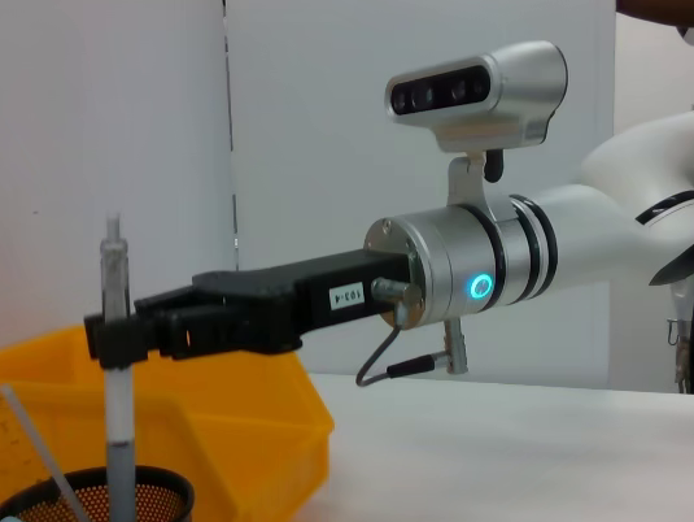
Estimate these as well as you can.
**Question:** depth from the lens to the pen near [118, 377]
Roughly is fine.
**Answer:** Roughly 346 millimeters from the viewpoint.

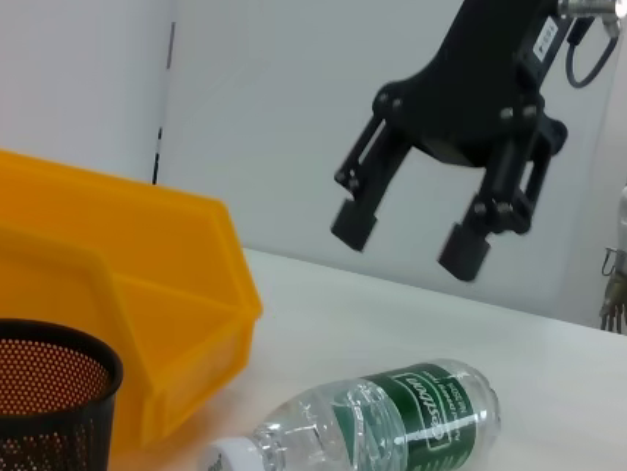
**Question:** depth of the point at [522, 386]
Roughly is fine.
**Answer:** Roughly 647 millimeters from the viewpoint.

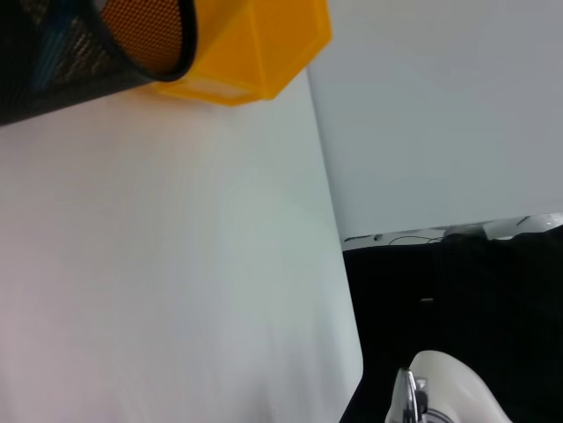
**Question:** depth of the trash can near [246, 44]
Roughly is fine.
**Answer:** Roughly 441 millimeters from the viewpoint.

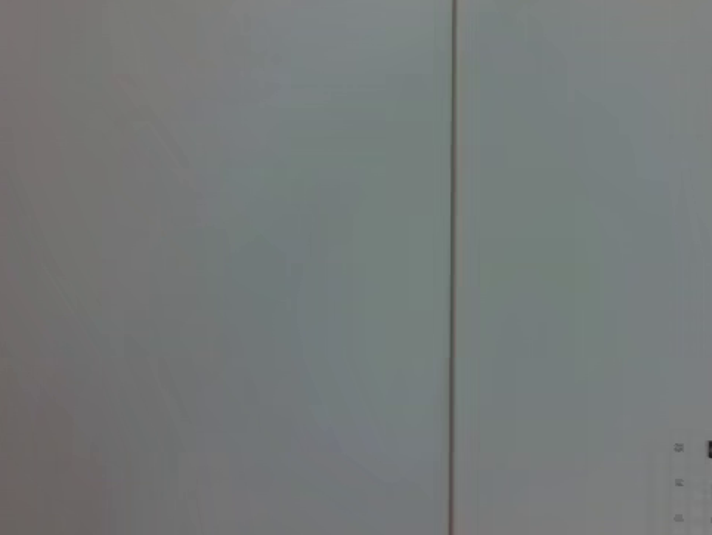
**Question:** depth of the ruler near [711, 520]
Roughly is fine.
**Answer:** Roughly 650 millimeters from the viewpoint.

